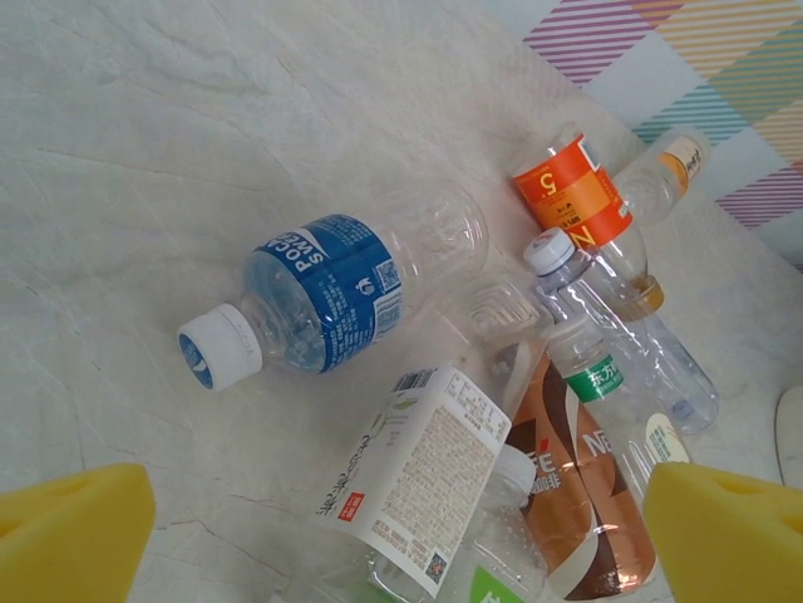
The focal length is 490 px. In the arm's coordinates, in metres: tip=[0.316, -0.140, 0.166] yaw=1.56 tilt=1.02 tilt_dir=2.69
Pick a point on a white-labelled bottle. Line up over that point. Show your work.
White-labelled bottle: pixel (656, 179)
Spot straight below the gripper: (197, 509)
Offset right in the image ≈ 0.327 m
Offset up in the image ≈ 0.266 m
Image right, in the arm's axes = (cos(yaw), sin(yaw)) = (cos(1.56), sin(1.56)) = (0.011, 1.000)
Image up, in the arm's axes = (-sin(yaw), cos(yaw)) = (-1.000, 0.011)
Move = offset right × image right + offset up × image up = 0.327 × (0.011, 1.000) + 0.266 × (-1.000, 0.011) = (-0.262, 0.330) m
Goal = tip + move = (0.316, -0.140) + (-0.262, 0.330) = (0.054, 0.190) m
Distance to move = √((-0.262)² + 0.330²) = 0.421 m
Lined up to begin with (within 0.02 m)? 0.421 ≥ 0.02, so no
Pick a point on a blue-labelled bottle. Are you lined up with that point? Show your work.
Blue-labelled bottle: pixel (333, 283)
Spot straight below the gripper: (197, 509)
Offset right in the image ≈ 0.024 m
Offset up in the image ≈ 0.083 m
Image right, in the arm's axes = (cos(yaw), sin(yaw)) = (cos(1.56), sin(1.56)) = (0.011, 1.000)
Image up, in the arm's axes = (-sin(yaw), cos(yaw)) = (-1.000, 0.011)
Move = offset right × image right + offset up × image up = 0.024 × (0.011, 1.000) + 0.083 × (-1.000, 0.011) = (-0.083, 0.025) m
Goal = tip + move = (0.316, -0.140) + (-0.083, 0.025) = (0.233, -0.115) m
Distance to move = √((-0.083)² + 0.025²) = 0.087 m
Lined up (within 0.02 m)? 0.087 ≥ 0.02, so no
